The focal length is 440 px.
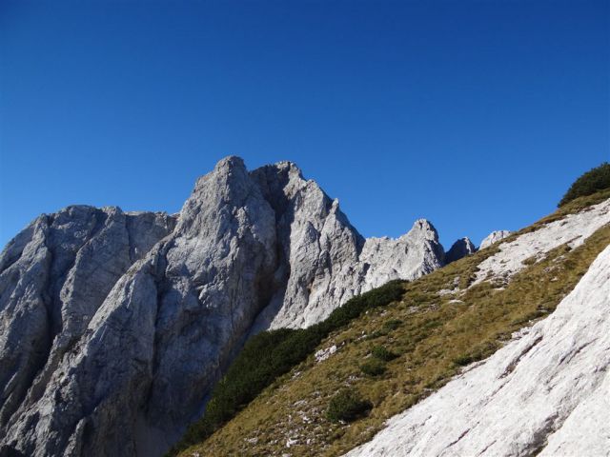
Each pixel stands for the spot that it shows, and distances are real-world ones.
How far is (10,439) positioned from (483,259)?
65.6 metres

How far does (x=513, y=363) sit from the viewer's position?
11.3m

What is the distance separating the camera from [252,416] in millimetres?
21547

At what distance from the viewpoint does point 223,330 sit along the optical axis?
74312mm

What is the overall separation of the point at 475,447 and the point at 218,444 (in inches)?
579

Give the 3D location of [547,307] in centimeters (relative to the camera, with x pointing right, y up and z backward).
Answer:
(950, -312, -1712)

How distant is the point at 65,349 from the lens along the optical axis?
232ft

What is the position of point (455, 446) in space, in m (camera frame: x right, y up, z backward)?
(3.42, -4.96, -9.95)

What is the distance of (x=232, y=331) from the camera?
246ft

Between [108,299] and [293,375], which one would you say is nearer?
[293,375]

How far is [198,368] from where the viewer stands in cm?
6962

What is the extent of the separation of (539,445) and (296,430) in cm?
1087

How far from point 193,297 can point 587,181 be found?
200 feet

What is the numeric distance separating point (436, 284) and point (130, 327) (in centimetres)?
5550

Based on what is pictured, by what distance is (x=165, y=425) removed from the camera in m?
65.1

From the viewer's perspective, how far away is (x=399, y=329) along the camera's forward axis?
23094 millimetres

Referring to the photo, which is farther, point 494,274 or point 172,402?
point 172,402

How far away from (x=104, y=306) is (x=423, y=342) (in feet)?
217

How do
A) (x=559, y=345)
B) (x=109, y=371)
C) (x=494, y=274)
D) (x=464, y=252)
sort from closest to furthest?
(x=559, y=345)
(x=494, y=274)
(x=109, y=371)
(x=464, y=252)

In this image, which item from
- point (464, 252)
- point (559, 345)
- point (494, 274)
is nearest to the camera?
point (559, 345)

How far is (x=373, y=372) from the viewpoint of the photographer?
18922 mm

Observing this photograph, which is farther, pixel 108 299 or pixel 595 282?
pixel 108 299

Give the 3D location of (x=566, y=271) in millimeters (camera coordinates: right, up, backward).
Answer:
(12169, -2017, -20328)
